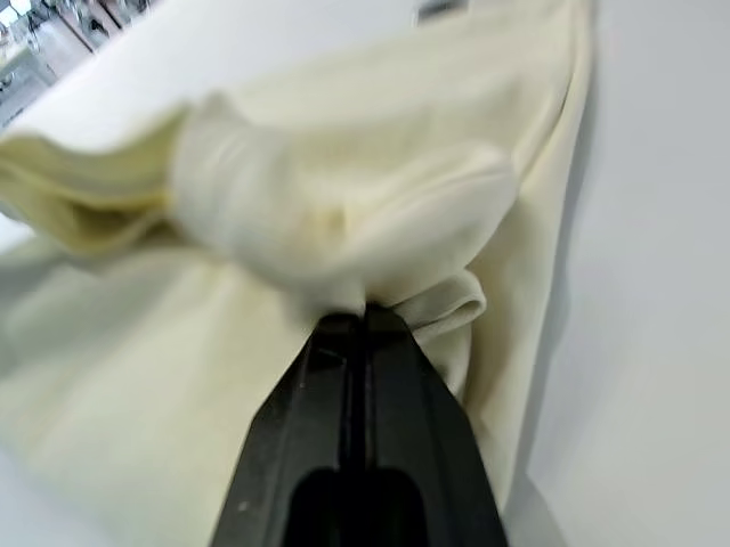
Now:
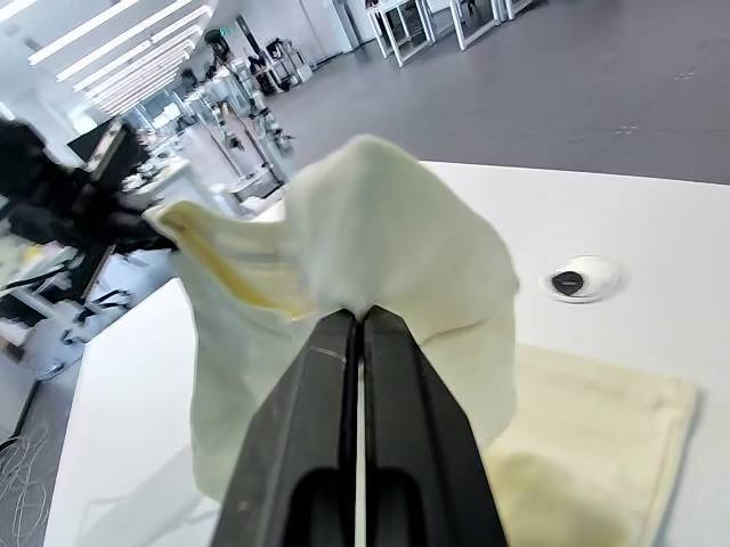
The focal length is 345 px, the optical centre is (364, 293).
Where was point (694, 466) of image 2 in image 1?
[613, 163]
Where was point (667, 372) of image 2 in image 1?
[574, 59]
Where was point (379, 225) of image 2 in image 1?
moved
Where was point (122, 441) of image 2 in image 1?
out of view
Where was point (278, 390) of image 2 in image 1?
on the gripper
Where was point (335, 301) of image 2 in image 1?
moved
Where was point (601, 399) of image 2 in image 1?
[474, 118]
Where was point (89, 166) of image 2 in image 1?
out of view
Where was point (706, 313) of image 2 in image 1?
out of view
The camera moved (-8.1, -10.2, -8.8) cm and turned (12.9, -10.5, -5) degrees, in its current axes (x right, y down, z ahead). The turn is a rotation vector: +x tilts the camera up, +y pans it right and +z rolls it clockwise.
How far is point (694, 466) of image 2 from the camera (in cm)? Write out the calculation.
In image 1: (613, 163)
Lens distortion: small
With the camera's turn undone = (613, 163) rotated by (-12.9, 10.5, 5) degrees = (715, 259)
Parallax in y = 259 - 466 = -207 px
Pixels from centre = 259 - 293 = -34 px
Depth = (focal length * move down - pixels from centre * move ahead) / parallax = (345 * (-10.2) - (-34) * (-8.8)) / (-207) = (-3519 - 299.2) / (-207) = -3818.2 / (-207) = 18.4 cm
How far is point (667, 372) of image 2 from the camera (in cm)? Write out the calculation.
In image 1: (574, 59)
Lens distortion: small
With the camera's turn undone = (574, 59) rotated by (-12.9, 10.5, 5) degrees = (657, 157)
Parallax in y = 157 - 372 = -215 px
Pixels from centre = 157 - 293 = -136 px
Depth = (focal length * move down - pixels from centre * move ahead) / parallax = (345 * (-10.2) - (-136) * (-8.8)) / (-215) = (-3519 - 1196.8) / (-215) = -4715.8 / (-215) = 21.9 cm
